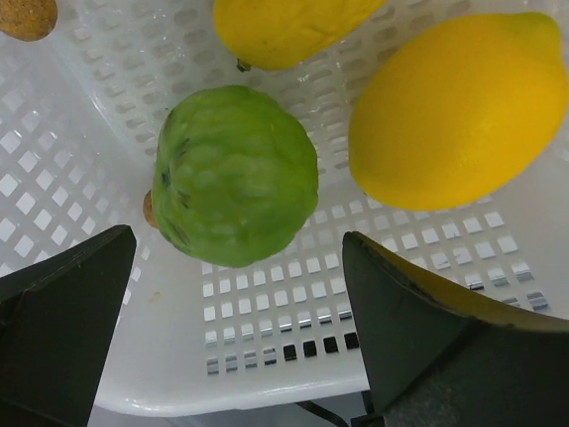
Query: Is the green fruit at pixel (234,175)'s pixel column index in the image lower than the lemon's?
Result: Yes.
Query: If a reach ended at the lemon instead of the green fruit at pixel (234,175), which way must the arm go to fix it, left or right?
Result: Left.
Query: If the picture loses rows of pixels from its bottom, does the green fruit at pixel (234,175) outlast the lemon?
Result: No.
Query: A curtain is lowered over the photo from its top edge. Which of the green fruit at pixel (234,175) or the lemon gets covered first?
Result: The lemon.
